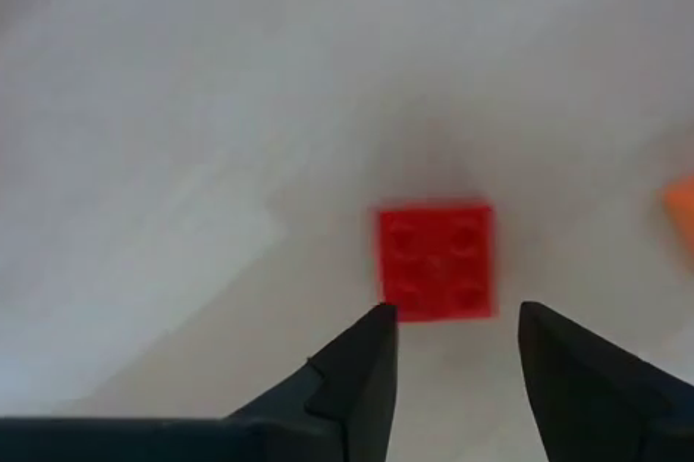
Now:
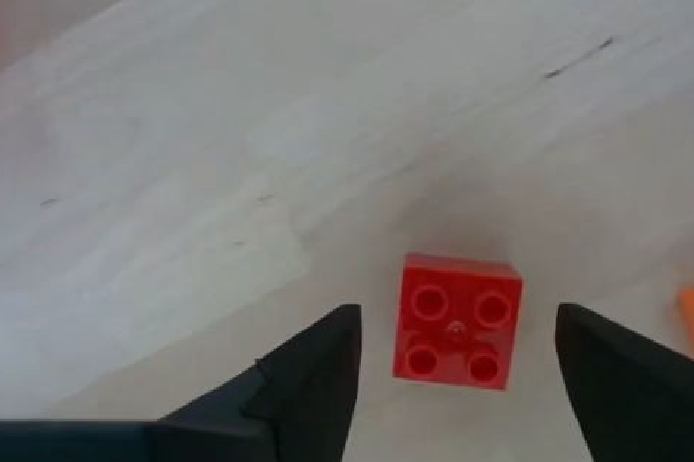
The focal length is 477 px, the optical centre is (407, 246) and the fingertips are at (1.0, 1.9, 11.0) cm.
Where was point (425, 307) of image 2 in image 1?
[399, 249]
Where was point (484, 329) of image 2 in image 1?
[461, 260]
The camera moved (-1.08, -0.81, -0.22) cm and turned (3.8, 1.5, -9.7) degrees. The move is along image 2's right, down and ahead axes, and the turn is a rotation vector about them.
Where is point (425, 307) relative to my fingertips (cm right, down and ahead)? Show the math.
Same point in image 1: (399, 249)
Lens distortion: small
Corrected for the turn = (399, 249) rotated by (-3.8, -1.5, 9.7) degrees = (383, 278)
Shift in x = 383 − 425 = -42 px
Pixels from centre = 383 − 407 = -24 px
Depth = (focal length × move right − pixels from centre × move ahead) ÷ shift = (477 × (-1.08) − (-24) × (-0.22)) ÷ (-42) = (-515.16 − 5.28) ÷ (-42) = -520.44 ÷ (-42) = 12.4 cm
Right of the camera = (x − centre x) × depth ÷ focal length = (425 − 407) × 12.4 ÷ 477 = 0.5 cm
Down from the camera = (y − centre y) × depth ÷ focal length = (307 − 246) × 12.4 ÷ 477 = 1.6 cm
From the fingertips = (right, down, depth) − fingertips = (0.5, 1.6, 12.4) − (1.0, 1.9, 11.0) = (-0.5, -0.3, 1.4) cm
Between the fingers? maybe
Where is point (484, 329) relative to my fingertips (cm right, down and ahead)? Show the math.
Same point in image 1: (461, 260)
Lens distortion: small
Corrected for the turn = (461, 260) rotated by (-3.8, -1.5, 9.7) degrees = (443, 299)
Shift in x = 443 − 484 = -41 px
Pixels from centre = 443 − 407 = 36 px
Depth = (focal length × move right − pixels from centre × move ahead) ÷ shift = (477 × (-1.08) − 36 × (-0.22)) ÷ (-41) = (-515.16 − (-7.92)) ÷ (-41) = -507.24 ÷ (-41) = 12.4 cm
Right of the camera = (x − centre x) × depth ÷ focal length = (484 − 407) × 12.4 ÷ 477 = 2.0 cm
Down from the camera = (y − centre y) × depth ÷ focal length = (329 − 246) × 12.4 ÷ 477 = 2.2 cm
From the fingertips = (right, down, depth) − fingertips = (2.0, 2.2, 12.4) − (1.0, 1.9, 11.0) = (1.0, 0.3, 1.4) cm
Between the fingers? maybe
